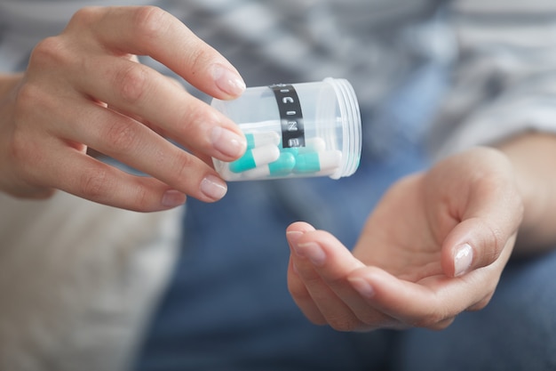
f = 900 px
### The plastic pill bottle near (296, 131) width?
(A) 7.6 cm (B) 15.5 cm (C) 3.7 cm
C

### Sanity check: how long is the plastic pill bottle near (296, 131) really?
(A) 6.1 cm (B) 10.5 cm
A

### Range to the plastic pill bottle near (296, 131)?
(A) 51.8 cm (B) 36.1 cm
B

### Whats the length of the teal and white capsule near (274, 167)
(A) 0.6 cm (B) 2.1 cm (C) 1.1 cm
B

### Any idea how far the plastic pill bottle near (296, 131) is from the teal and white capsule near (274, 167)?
1.7 cm.

